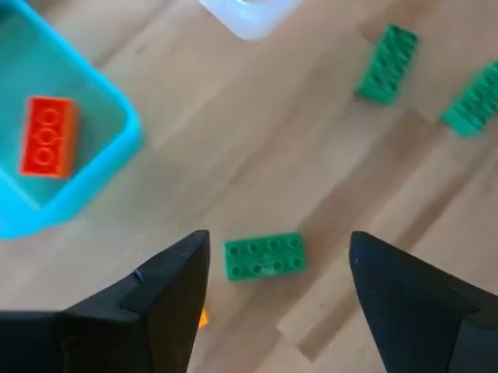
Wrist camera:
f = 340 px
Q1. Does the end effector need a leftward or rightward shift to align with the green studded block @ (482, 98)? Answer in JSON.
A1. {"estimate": "right"}

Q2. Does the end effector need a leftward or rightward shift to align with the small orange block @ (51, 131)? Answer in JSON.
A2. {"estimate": "left"}

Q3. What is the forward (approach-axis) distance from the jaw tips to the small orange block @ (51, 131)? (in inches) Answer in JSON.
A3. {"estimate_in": 6.7}

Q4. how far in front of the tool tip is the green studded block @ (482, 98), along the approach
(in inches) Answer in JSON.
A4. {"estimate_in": 8.0}

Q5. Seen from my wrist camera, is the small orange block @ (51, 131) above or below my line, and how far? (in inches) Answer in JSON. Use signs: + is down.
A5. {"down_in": -0.3}

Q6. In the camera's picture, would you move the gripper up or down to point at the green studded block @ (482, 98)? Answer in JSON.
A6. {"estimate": "up"}

